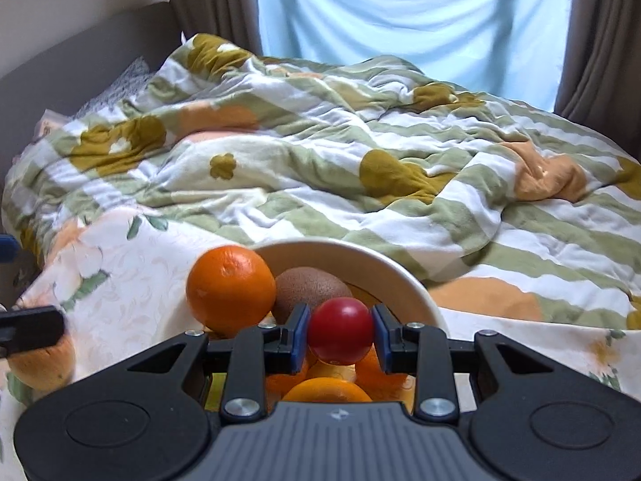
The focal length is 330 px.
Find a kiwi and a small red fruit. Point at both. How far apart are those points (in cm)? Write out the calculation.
Kiwi: at (312, 287), depth ~ 20.7 cm
Small red fruit: at (339, 335), depth ~ 12.2 cm
Gap in the image plane ~ 1.7 cm
Depth gap = 20.7 - 12.2 = 8.5 cm
Total distance = sqrt(gap in the image plane**2 + depth gap**2) = sqrt(1.7**2 + 8.5**2) = 8.7 cm
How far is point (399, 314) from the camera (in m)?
0.22
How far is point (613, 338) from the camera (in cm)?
19.6
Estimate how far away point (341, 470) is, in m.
0.04
